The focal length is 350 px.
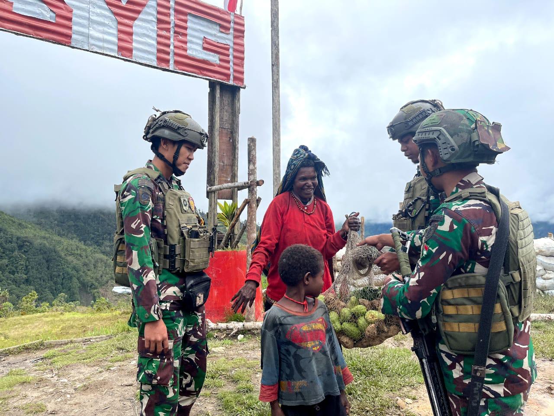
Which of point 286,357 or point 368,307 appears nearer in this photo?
point 286,357

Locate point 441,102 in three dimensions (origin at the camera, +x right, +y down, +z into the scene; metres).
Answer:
(1.60, -1.02, 3.43)

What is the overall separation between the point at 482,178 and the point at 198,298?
6.94ft

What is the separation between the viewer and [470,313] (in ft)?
5.88

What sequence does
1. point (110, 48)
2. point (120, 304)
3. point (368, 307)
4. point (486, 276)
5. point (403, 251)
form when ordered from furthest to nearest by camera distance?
point (120, 304)
point (110, 48)
point (368, 307)
point (403, 251)
point (486, 276)

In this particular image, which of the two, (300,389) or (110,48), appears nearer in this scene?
(300,389)

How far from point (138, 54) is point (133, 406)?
7258mm

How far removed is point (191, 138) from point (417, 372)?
403 centimetres

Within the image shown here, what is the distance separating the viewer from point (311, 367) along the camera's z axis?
235 cm

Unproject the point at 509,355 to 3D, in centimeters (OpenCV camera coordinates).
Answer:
(119, 76, 180)

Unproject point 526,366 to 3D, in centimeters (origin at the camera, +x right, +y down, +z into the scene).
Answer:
(130, 82, 183)

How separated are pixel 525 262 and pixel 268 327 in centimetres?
156

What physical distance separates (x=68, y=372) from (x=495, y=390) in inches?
227

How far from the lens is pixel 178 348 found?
2.62 metres

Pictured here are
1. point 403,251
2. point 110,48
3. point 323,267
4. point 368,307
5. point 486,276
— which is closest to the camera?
point 486,276

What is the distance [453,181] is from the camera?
203 centimetres

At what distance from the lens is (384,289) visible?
6.97 ft

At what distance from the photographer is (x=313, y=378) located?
233 cm

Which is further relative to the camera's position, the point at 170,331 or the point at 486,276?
the point at 170,331

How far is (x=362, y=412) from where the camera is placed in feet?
11.9

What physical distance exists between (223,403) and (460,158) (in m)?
3.61

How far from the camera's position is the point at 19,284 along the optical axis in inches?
1423

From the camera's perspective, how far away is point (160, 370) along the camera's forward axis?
244 centimetres
